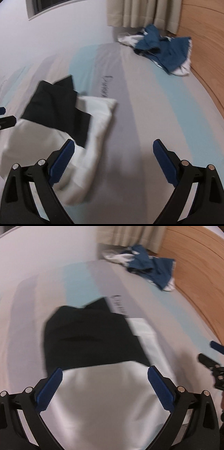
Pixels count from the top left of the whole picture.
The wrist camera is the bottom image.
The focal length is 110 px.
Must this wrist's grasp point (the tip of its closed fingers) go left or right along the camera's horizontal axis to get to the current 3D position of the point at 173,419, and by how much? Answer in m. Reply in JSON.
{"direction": "right", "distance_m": 0.045}

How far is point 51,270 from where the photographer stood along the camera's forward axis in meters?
0.461

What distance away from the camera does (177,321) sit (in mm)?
437

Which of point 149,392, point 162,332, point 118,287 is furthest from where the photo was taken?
point 118,287

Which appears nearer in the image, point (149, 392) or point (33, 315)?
point (149, 392)

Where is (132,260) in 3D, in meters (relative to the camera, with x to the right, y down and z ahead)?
(0.126, -0.447, 0.500)

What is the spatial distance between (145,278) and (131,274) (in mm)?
87

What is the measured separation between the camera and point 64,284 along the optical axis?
0.423m

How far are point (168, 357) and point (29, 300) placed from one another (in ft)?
2.000

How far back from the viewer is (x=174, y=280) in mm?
578

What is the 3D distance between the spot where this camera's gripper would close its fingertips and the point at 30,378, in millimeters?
234

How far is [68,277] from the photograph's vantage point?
1.466 ft

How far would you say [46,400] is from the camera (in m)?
0.063

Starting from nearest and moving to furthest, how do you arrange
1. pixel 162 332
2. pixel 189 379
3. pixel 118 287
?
pixel 189 379
pixel 162 332
pixel 118 287

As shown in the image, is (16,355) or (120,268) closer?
(16,355)

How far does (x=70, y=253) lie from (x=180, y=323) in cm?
74.0

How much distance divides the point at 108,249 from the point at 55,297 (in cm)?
53.8

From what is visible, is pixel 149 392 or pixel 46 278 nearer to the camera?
pixel 149 392

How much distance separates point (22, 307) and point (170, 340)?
627 millimetres

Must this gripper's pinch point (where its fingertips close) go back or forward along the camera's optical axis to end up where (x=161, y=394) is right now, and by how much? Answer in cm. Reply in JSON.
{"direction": "back", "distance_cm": 5.1}

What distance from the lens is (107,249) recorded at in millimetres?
568

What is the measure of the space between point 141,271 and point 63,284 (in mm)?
439

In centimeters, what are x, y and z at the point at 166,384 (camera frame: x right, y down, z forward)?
(4.7, 3.8, 7.6)

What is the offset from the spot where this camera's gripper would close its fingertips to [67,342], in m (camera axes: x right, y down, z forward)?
(-0.083, -0.028, 0.080)

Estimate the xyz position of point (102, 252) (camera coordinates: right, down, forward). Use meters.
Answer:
(-0.053, -0.587, 0.565)

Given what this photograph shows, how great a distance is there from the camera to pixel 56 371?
0.091 meters

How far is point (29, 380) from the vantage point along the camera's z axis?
21.0 cm
